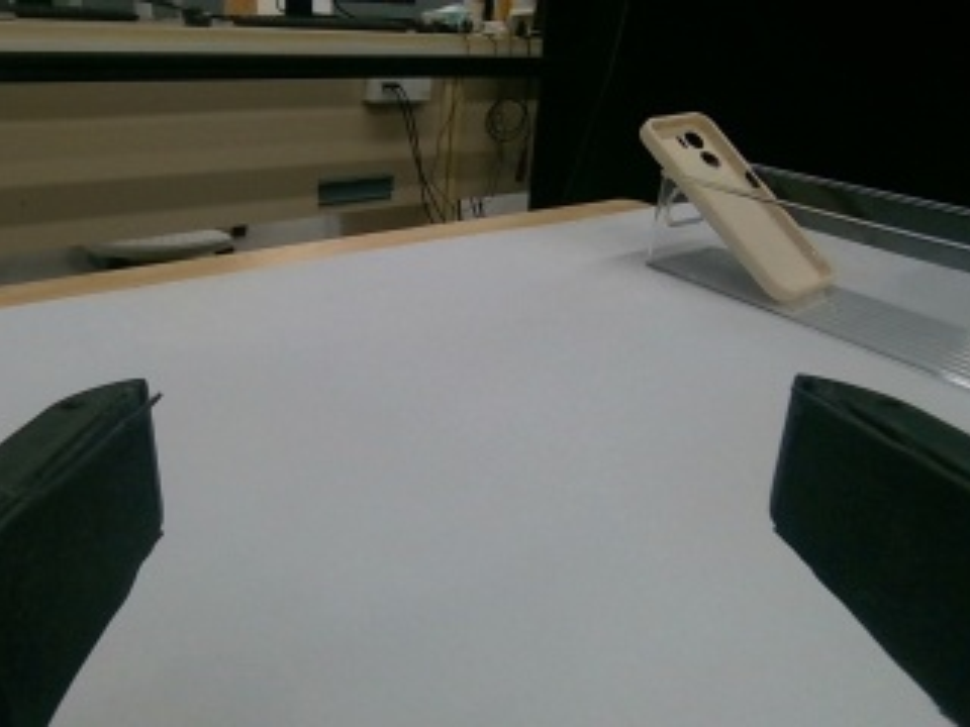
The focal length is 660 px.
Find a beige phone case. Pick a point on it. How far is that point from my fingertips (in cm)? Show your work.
Where the fingertips would meet: at (451, 407), depth ~ 11.4 cm
Beige phone case: at (698, 159), depth ~ 50.5 cm
Ahead = object depth - fingertip depth = 50.5 - 11.4 = 39.1 cm
Right of the fingertips ~ 22.5 cm
Down from the fingertips ~ -16.6 cm
Distance = sqrt(ahead**2 + right**2 + down**2) = sqrt(39.1**2 + 22.5**2 + (-16.6)**2) = 48.1 cm
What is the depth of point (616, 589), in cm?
21.9
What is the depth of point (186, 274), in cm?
51.1
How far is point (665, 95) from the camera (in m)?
1.296
